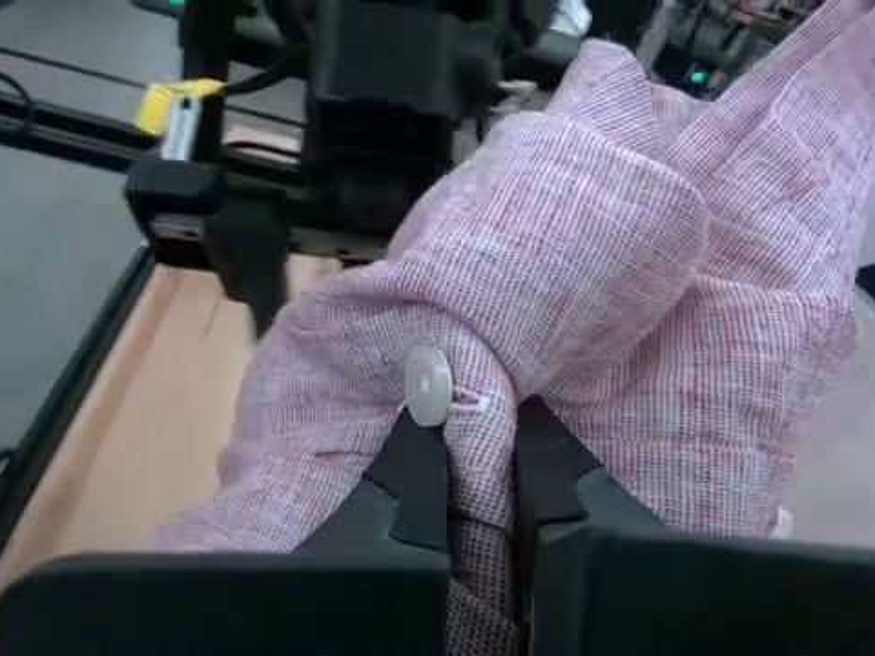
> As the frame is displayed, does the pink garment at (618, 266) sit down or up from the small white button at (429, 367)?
Up.
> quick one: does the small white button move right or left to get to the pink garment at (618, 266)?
Right.
